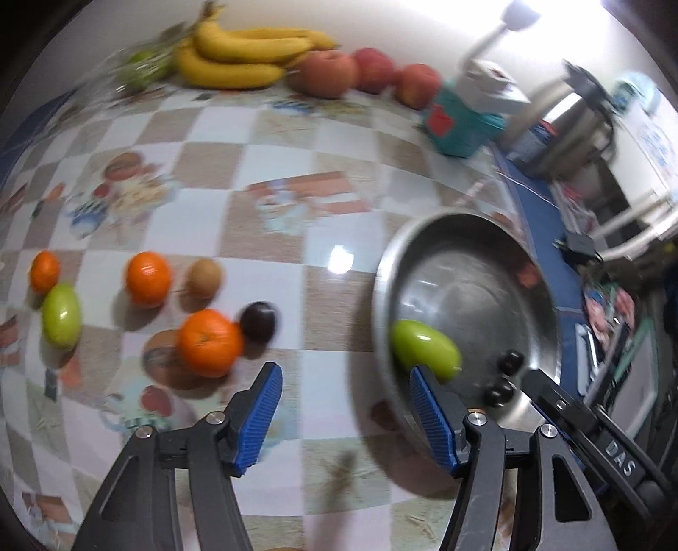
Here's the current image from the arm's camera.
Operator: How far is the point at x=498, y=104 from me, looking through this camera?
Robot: 19.5 cm from the camera.
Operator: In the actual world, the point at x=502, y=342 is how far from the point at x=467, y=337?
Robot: Around 5.2 cm.
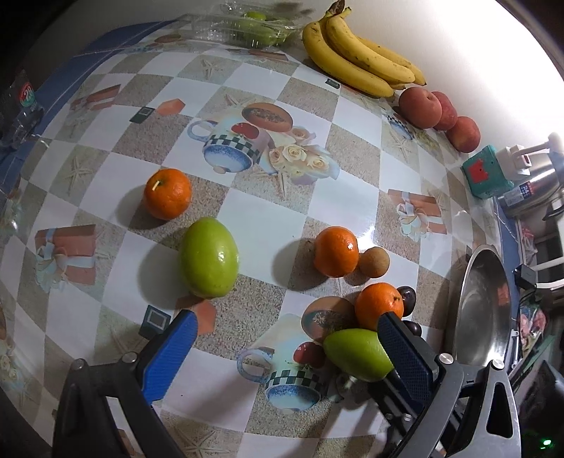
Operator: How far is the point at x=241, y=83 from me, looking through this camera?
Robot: 19.3 cm from the camera.
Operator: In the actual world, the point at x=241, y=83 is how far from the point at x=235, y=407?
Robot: Around 31.6 cm.
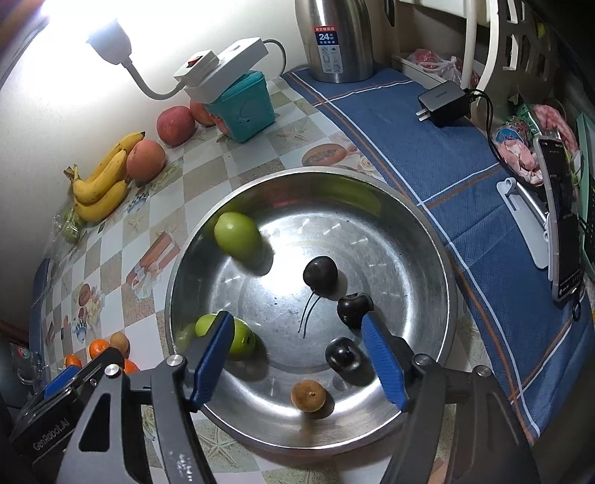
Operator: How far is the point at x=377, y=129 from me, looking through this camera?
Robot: 24.7 cm from the camera.
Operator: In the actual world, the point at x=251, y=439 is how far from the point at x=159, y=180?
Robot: Around 36.8 cm.
